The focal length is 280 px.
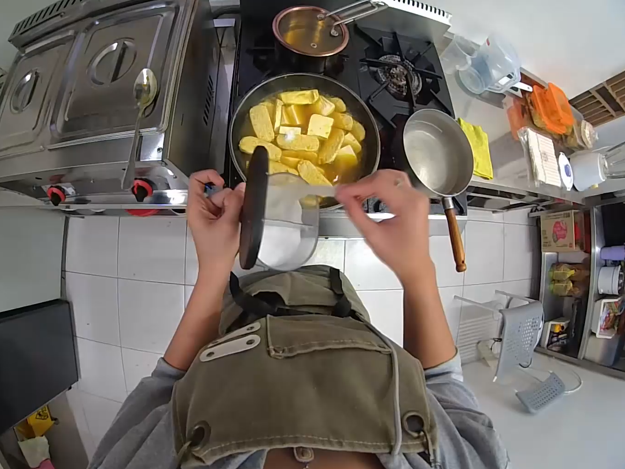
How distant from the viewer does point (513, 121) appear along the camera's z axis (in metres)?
0.964

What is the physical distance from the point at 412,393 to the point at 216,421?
0.556 feet

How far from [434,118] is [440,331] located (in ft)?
1.667

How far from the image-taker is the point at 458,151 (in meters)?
0.601

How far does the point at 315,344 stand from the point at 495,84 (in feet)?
3.233

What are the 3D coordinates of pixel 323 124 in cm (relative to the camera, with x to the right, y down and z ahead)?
(2.7, -22.5, 54.9)

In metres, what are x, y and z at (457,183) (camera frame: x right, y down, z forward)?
(0.356, -0.120, 0.615)

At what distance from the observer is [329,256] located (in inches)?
56.41

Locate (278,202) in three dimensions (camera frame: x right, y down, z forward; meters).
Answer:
(-0.048, -0.044, 0.392)

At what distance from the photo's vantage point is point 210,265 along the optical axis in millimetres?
305

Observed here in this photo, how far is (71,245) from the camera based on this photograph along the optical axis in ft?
3.871

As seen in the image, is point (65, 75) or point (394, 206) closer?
point (394, 206)

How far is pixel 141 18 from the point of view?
1.212 ft

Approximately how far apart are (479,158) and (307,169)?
580 millimetres

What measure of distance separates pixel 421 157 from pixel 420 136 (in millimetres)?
52

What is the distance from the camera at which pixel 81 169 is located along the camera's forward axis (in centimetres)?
50.0

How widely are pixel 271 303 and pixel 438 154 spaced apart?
0.529 m

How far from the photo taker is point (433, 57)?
2.253 ft

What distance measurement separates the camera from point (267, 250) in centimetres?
38.3
